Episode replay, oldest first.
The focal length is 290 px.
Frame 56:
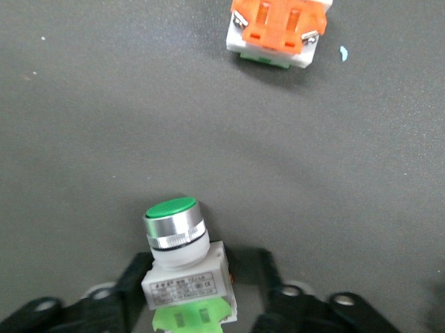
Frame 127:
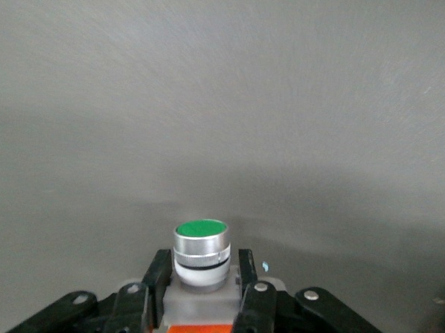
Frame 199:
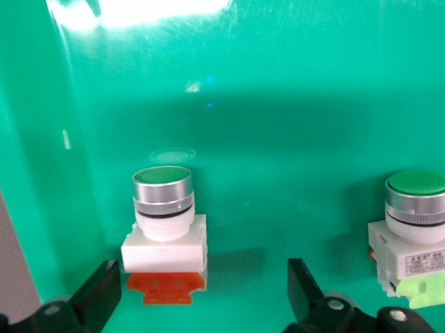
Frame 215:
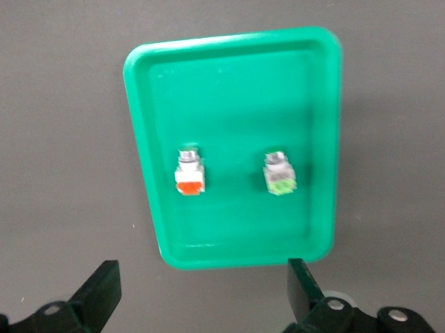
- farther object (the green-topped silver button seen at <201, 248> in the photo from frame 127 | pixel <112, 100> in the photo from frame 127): Pixel <112, 100> in the photo from frame 127.
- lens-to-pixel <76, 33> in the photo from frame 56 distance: 14.0cm.
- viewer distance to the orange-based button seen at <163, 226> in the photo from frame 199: 13.1cm.
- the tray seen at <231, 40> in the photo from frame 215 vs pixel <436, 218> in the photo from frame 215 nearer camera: The tray seen at <231, 40> in the photo from frame 215.
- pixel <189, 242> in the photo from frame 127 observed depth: 13.4cm.
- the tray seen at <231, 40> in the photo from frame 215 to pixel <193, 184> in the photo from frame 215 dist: 19.3cm.
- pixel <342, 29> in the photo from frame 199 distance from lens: 12.6cm.
